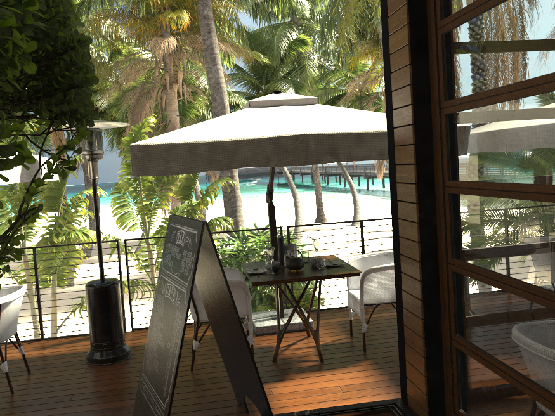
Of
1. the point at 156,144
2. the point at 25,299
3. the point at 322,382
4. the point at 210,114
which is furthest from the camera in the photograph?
the point at 210,114

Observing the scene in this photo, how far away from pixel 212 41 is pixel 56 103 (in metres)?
11.3

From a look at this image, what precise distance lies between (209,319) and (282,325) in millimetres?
1868

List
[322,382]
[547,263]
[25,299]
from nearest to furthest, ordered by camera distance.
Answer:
[547,263] → [322,382] → [25,299]

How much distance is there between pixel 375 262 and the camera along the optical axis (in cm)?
540

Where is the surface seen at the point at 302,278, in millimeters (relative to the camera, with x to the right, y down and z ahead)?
(201, 575, 4589)

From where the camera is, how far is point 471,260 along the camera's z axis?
3.04 metres

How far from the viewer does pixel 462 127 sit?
3022mm

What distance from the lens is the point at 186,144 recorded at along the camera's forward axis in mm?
3731

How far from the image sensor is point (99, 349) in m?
5.06

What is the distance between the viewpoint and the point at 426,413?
347cm

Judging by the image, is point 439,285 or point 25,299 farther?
point 25,299

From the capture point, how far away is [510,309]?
8.85 feet

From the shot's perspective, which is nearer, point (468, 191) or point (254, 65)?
point (468, 191)

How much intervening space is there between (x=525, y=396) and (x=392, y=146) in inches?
66.8

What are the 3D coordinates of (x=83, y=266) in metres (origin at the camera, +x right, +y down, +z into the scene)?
(-8.07, 2.44, 23.42)

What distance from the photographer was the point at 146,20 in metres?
19.0

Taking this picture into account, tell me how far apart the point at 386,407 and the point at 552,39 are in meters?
2.54

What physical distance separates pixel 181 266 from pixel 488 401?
6.01ft

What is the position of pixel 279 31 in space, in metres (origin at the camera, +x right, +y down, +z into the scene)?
(0.11, -10.00, 31.68)

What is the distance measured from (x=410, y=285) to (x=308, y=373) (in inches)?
55.2

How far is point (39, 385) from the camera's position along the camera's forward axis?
464 centimetres

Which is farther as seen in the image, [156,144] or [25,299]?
[25,299]
